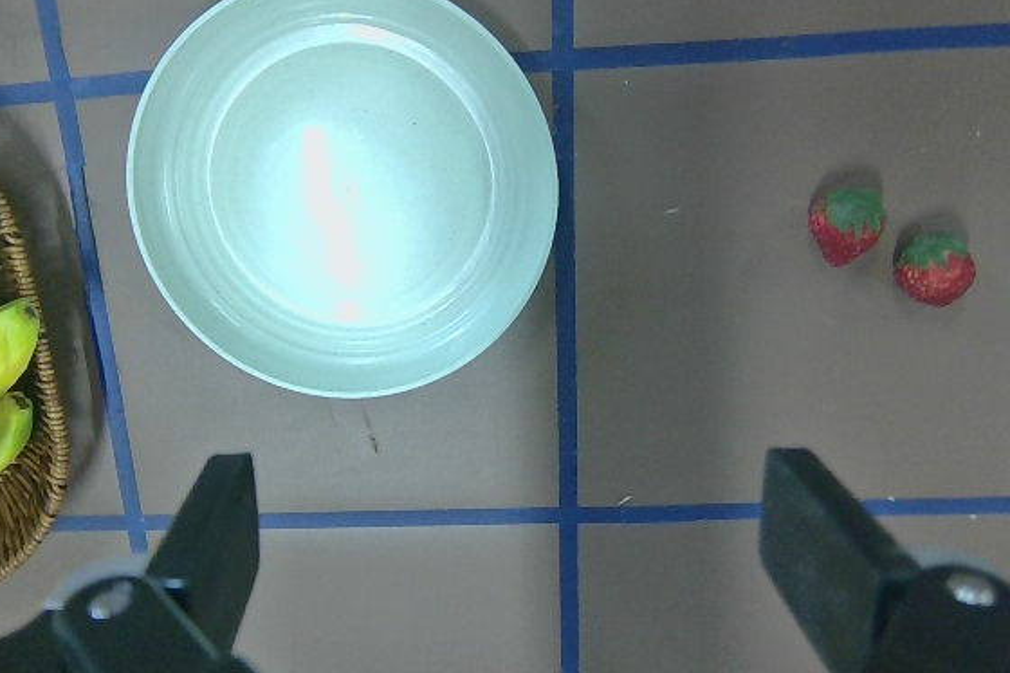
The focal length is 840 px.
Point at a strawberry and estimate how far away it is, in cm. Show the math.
Pixel: (848, 219)
Opposite edges: (816, 238), (880, 206)
Size in the image = sqrt((880 - 816)^2 + (238 - 206)^2) = 72 px
Real size ≈ 3.1 cm
Depth = focal length * real size / size in the image = 840 * 3.1 / 72 = 36.2 cm
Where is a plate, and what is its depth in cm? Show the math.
Pixel: (343, 165)
Opposite edges: (128, 183), (556, 183)
Size in the image = 556 - 128 = 428 px
Real size ≈ 19.3 cm
Depth = focal length * real size / size in the image = 840 * 19.3 / 428 = 37.9 cm
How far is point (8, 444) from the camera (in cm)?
39.3
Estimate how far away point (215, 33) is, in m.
0.369
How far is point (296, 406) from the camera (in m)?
0.439
